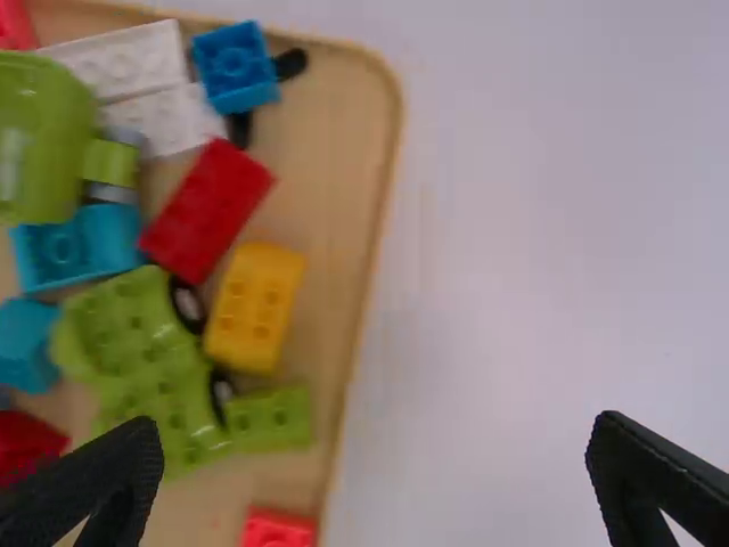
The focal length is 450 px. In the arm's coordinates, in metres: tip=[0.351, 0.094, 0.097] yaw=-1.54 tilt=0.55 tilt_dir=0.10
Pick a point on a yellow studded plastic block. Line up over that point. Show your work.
Yellow studded plastic block: at (256, 293)
Going straight down, the gripper lands at: (387, 371)
Offset right in the image ~ -0.059 m
Offset up in the image ~ 0.038 m
Image right, in the arm's axes = (cos(yaw), sin(yaw)) = (cos(-1.54), sin(-1.54)) = (0.031, -1.000)
Image up, in the arm's axes = (-sin(yaw), cos(yaw)) = (1.000, 0.031)
Move = offset right * image right + offset up * image up = -0.059 * (0.031, -1.000) + 0.038 * (1.000, 0.031) = (0.036, 0.060) m
Target = tip + move = (0.351, 0.094) + (0.036, 0.060) = (0.387, 0.154) m
Distance to move = sqrt(0.036**2 + 0.060**2) = 0.070 m
Lined up to begin with (within 0.02 m)? 0.070 >= 0.02, so no
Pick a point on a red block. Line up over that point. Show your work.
Red block: at (223, 188)
Going straight down, the gripper lands at: (387, 371)
Offset right in the image ~ -0.074 m
Offset up in the image ~ 0.087 m
Image right, in the arm's axes = (cos(yaw), sin(yaw)) = (cos(-1.54), sin(-1.54)) = (0.031, -1.000)
Image up, in the arm's axes = (-sin(yaw), cos(yaw)) = (1.000, 0.031)
Move = offset right * image right + offset up * image up = -0.074 * (0.031, -1.000) + 0.087 * (1.000, 0.031) = (0.085, 0.077) m
Target = tip + move = (0.351, 0.094) + (0.085, 0.077) = (0.436, 0.171) m
Distance to move = sqrt(0.085**2 + 0.077**2) = 0.115 m
Lined up to begin with (within 0.02 m)? 0.115 >= 0.02, so no
